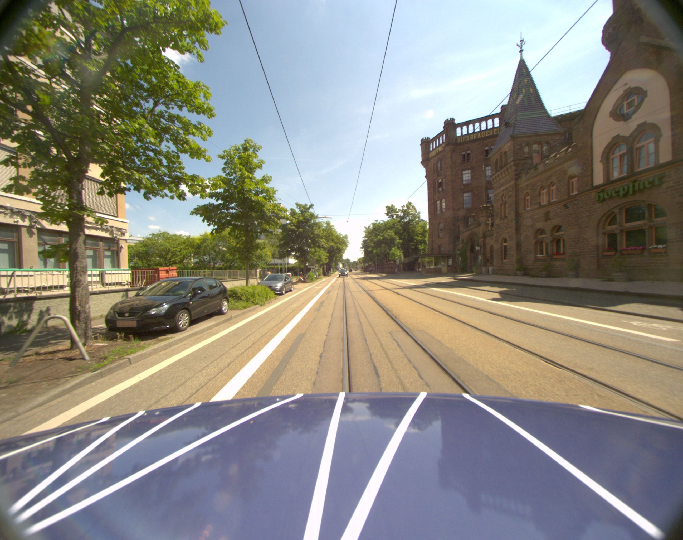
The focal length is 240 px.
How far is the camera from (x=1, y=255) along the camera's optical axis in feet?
42.7

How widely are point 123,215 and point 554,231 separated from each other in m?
33.5

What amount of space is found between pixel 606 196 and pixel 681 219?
333 cm

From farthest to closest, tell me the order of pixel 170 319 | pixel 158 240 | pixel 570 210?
pixel 158 240 → pixel 570 210 → pixel 170 319

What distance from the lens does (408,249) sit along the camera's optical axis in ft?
228

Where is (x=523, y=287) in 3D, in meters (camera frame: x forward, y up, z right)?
(14.41, -0.91, 10.89)

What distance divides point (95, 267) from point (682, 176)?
33989 millimetres

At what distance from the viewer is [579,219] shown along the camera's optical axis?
14700 mm

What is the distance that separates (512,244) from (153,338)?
81.5 feet

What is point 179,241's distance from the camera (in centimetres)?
3559

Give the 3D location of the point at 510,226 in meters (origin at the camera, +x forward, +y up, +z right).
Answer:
(21.14, 4.06, 14.73)

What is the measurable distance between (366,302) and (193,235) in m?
35.4

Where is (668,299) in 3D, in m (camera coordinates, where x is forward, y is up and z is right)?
(8.09, -0.92, 10.98)

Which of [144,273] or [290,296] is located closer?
[290,296]

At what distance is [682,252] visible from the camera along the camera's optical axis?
407 inches

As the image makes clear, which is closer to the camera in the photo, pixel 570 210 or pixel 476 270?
pixel 570 210

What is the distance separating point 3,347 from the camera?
5781 mm

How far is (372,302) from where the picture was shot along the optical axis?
11.2 m

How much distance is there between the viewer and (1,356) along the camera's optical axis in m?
5.12

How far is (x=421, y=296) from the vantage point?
501 inches

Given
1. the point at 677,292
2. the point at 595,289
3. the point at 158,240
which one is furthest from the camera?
the point at 158,240

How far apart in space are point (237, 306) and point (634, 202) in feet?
65.6

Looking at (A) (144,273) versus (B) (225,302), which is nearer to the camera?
(B) (225,302)
